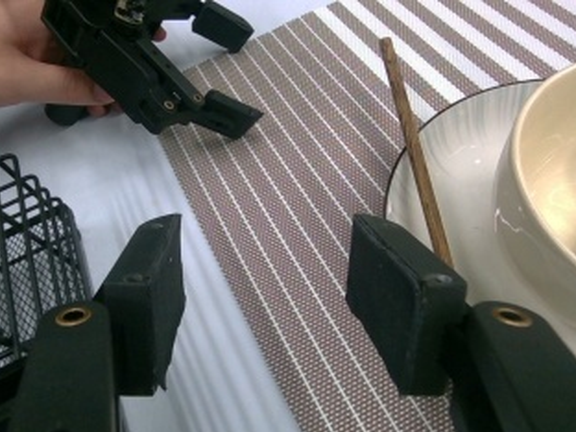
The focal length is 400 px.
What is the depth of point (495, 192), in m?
0.17
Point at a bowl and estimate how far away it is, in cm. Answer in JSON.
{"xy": [562, 163], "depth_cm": 19.2}
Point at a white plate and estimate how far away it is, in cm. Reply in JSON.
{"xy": [464, 135], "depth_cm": 21.8}
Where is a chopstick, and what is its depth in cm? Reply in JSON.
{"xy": [408, 128], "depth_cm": 20.1}
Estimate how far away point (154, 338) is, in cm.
7.4
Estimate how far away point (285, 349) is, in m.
0.20
